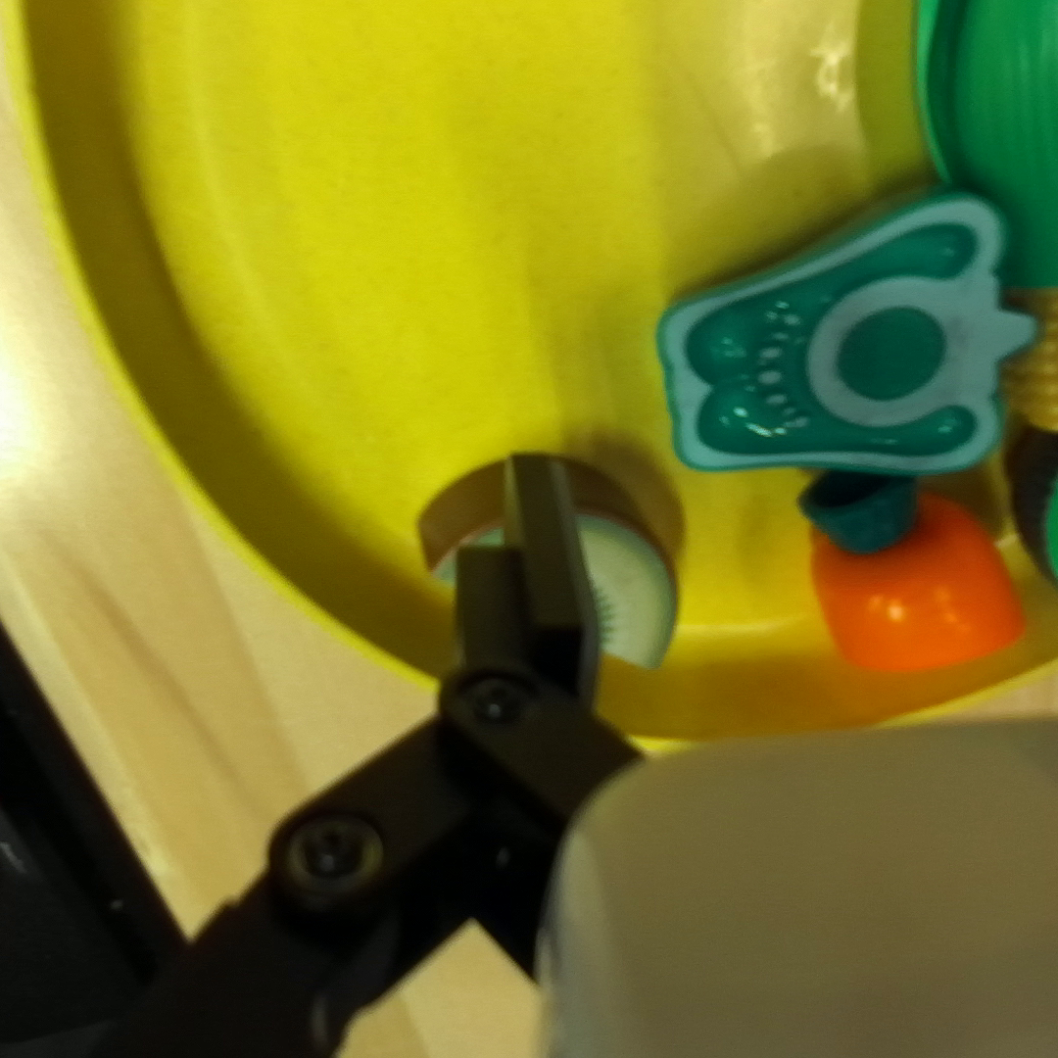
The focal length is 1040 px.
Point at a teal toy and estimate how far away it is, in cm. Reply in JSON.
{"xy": [830, 358], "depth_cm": 17.2}
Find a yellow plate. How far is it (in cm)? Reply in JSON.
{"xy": [399, 196], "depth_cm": 17.2}
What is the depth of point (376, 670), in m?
0.222
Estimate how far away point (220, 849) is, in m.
0.241
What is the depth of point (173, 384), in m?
0.168
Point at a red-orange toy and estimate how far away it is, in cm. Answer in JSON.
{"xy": [921, 607], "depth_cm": 18.7}
